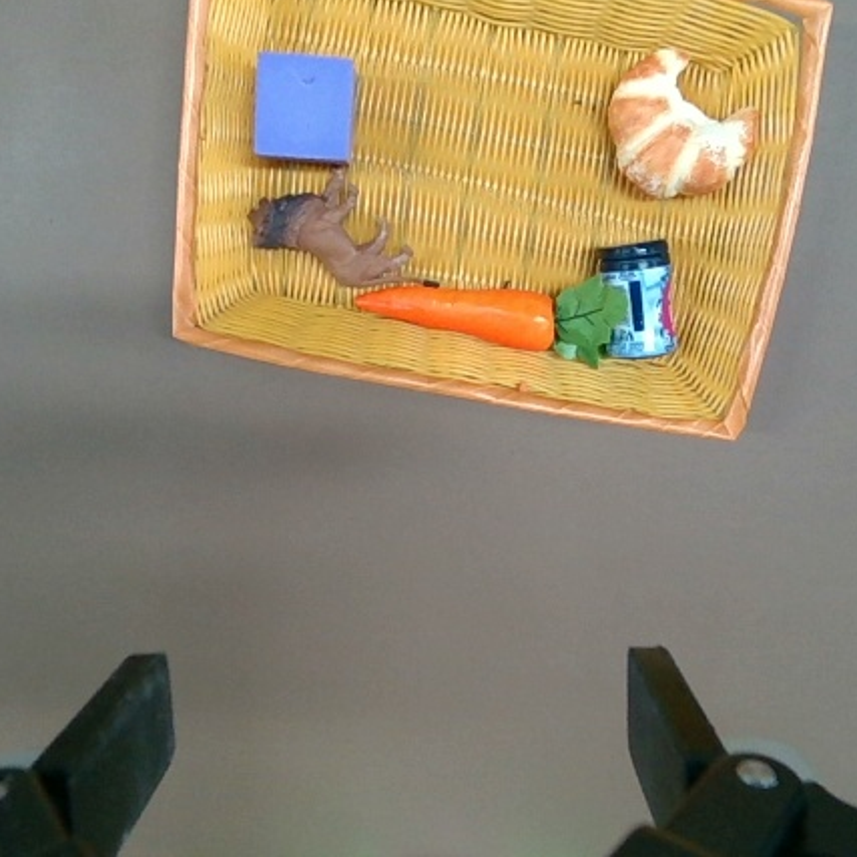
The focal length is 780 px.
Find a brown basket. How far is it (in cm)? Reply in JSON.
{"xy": [492, 43], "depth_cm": 53.9}
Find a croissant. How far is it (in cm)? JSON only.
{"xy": [675, 153], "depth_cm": 50.7}
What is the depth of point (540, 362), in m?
0.556
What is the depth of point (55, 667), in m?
0.623
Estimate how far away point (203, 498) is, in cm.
59.9
